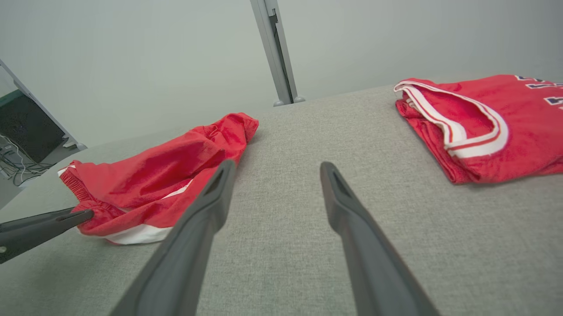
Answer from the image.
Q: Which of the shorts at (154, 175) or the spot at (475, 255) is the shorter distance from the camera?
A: The spot at (475, 255)
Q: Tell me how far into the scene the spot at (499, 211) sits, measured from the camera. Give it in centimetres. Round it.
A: Around 17 centimetres
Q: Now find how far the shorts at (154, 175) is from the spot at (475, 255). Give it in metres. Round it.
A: Around 0.31 metres
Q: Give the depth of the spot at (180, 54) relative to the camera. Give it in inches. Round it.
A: Around 26 inches
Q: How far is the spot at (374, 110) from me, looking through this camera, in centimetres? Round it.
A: Around 32 centimetres
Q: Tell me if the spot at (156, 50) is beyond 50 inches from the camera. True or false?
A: False
